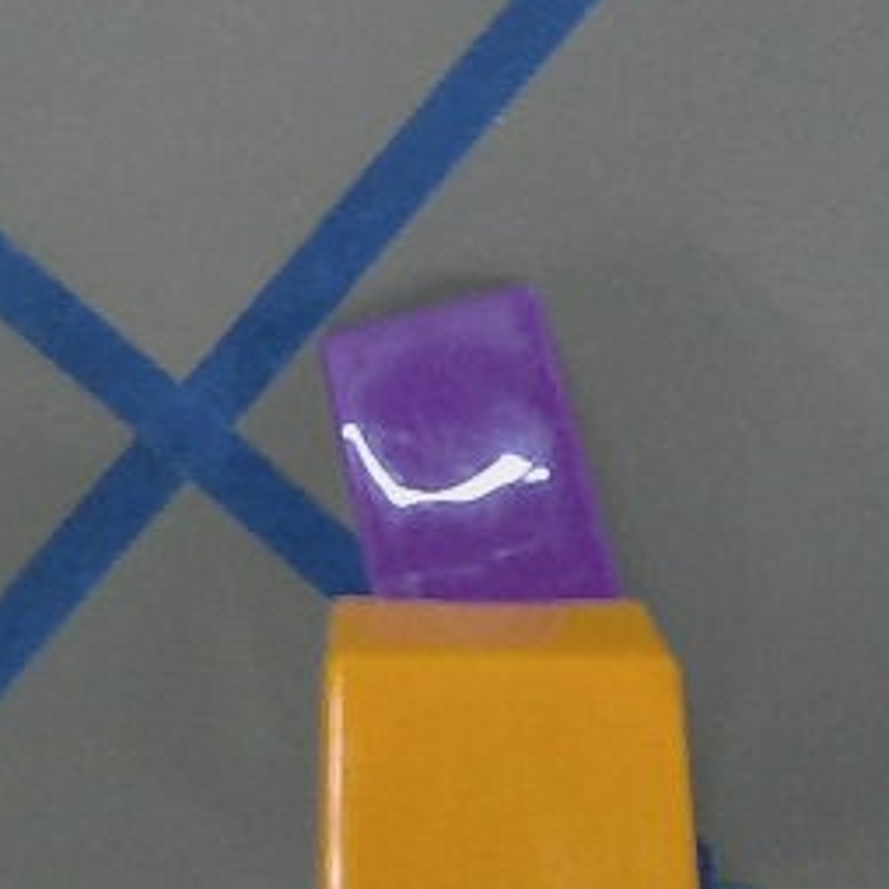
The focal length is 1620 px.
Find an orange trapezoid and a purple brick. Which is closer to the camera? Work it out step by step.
Orange trapezoid: pixel (502, 817), depth ≈ 14.0 cm
Purple brick: pixel (460, 446), depth ≈ 21.1 cm
Compare the depths: 14.0 < 21.1
Closer: orange trapezoid
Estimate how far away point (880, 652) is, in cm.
23.4
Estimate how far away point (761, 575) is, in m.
0.23
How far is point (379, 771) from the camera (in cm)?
14.2
